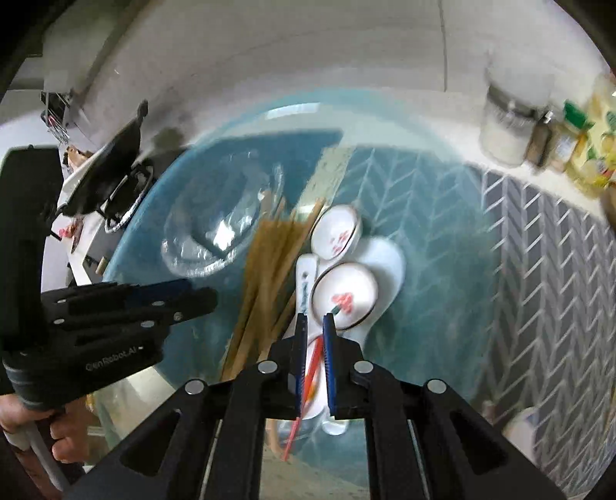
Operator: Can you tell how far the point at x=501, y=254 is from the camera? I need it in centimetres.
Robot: As far as I can tell, the point at x=501, y=254 is 17.8 centimetres from the camera.
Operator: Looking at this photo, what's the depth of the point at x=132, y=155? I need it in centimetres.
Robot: In this image, the depth of the point at x=132, y=155 is roughly 39.8 centimetres.
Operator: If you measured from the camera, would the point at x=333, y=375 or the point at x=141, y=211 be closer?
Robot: Looking at the point at x=333, y=375 and the point at x=141, y=211, what sits nearer the lens is the point at x=333, y=375.
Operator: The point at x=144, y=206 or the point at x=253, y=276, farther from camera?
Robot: Ranking the point at x=144, y=206 and the point at x=253, y=276 by depth, the farther comes out as the point at x=253, y=276.
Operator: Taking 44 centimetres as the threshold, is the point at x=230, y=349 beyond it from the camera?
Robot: nope
